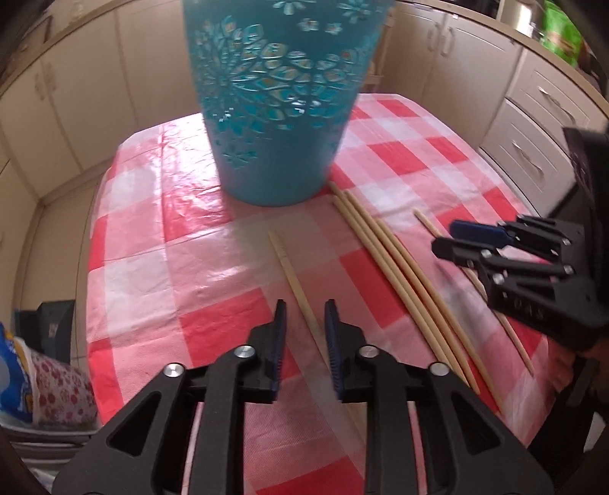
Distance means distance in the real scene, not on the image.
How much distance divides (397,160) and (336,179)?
0.286 ft

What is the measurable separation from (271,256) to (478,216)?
0.219 metres

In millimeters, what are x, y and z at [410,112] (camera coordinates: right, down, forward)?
(180, -225, 314)

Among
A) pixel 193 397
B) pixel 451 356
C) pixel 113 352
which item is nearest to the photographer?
pixel 193 397

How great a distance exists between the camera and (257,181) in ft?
0.510

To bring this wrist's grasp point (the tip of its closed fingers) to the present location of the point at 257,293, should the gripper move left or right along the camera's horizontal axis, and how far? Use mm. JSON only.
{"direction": "left", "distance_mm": 27}

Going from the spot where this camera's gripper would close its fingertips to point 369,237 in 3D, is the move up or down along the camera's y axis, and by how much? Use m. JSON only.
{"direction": "up", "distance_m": 0.042}

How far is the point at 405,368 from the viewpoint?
0.073 meters

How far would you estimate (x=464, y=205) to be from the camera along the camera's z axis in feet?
0.679

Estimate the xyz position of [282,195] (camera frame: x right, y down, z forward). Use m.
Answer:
(-0.015, -0.038, 0.169)

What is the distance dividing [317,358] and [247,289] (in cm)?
5.8

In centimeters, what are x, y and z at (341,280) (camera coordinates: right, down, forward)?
(2.6, 2.1, 15.0)

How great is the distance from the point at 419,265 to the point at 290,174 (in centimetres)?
11.5

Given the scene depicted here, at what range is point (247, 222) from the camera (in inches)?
6.57

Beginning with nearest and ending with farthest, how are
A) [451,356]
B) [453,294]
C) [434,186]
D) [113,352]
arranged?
[113,352] → [451,356] → [453,294] → [434,186]

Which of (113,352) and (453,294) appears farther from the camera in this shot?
(453,294)

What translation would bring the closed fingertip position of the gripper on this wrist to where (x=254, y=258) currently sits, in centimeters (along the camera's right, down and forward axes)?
(-3.1, -2.8, 2.1)

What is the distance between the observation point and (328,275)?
0.150 meters

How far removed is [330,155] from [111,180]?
222 mm

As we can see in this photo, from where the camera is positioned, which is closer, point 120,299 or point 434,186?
point 120,299

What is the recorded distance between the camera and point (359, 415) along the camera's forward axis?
103 millimetres

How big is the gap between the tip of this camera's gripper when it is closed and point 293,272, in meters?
0.027

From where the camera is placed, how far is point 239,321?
12.7 centimetres

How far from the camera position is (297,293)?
0.464 ft

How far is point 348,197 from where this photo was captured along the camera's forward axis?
19.0 cm

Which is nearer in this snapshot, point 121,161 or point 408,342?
point 408,342

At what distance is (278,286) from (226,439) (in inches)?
4.10
